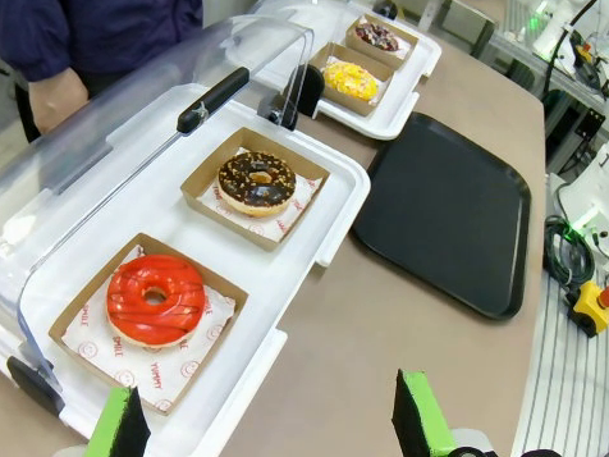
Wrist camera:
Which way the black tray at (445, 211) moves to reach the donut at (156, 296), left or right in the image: left.
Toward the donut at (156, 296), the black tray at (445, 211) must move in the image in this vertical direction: down.
